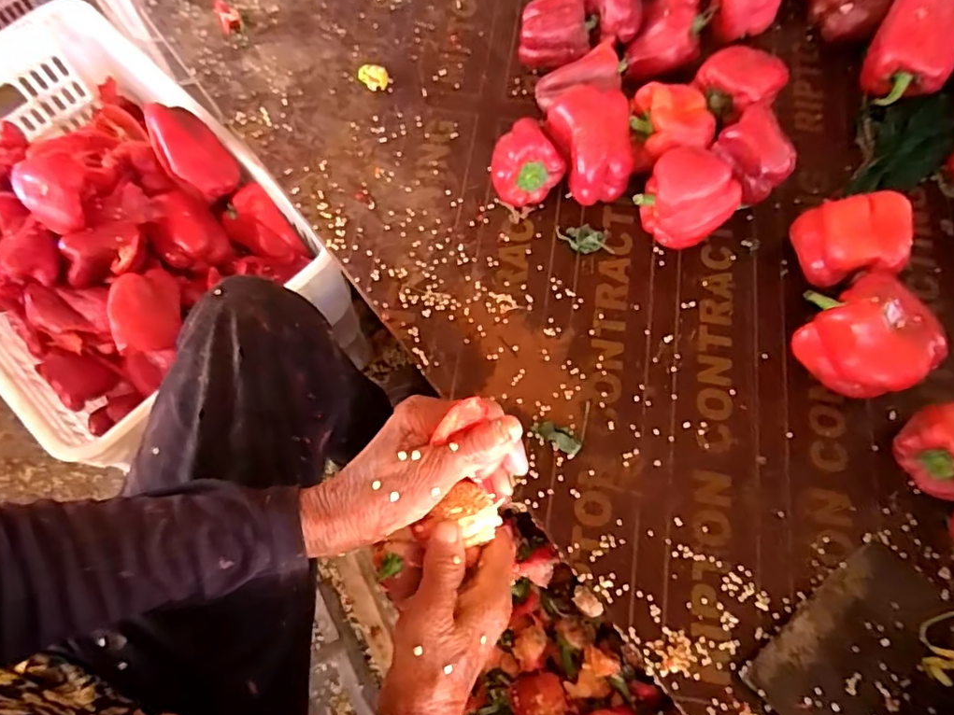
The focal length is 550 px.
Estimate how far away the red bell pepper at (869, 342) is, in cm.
44.8
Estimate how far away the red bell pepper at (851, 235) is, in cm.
48.4
